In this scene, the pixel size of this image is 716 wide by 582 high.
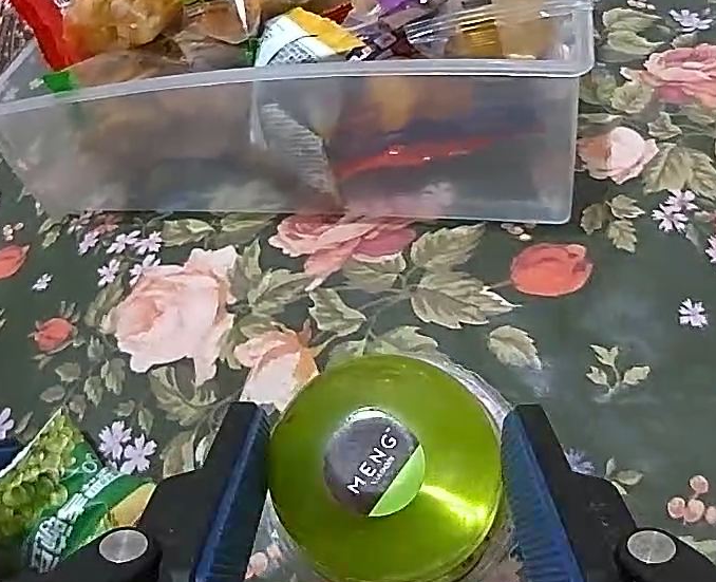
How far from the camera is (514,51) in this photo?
0.633ft

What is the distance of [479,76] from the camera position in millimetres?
183

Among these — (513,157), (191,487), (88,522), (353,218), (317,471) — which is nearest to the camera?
(191,487)

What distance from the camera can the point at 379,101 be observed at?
0.200m

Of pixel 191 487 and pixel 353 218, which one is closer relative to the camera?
pixel 191 487

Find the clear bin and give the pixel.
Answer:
(548,157)

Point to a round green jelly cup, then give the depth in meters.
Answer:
[390,474], 0.112 meters

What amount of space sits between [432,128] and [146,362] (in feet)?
0.421

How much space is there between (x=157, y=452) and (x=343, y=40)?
152mm

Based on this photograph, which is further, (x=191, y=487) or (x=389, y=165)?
(x=389, y=165)

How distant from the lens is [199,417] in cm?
20.6

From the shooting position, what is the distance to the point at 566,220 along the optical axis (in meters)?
0.224

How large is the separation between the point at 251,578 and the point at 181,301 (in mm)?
112

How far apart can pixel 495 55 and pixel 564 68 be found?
0.028 m

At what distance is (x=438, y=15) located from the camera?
0.641ft

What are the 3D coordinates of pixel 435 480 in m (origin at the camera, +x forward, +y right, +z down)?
(0.115, 0.014, 0.034)

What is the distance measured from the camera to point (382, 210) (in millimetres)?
244

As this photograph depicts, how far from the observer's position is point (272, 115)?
8.53 inches

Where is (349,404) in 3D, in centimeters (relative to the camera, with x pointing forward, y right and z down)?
(12.2, -0.2, 2.1)
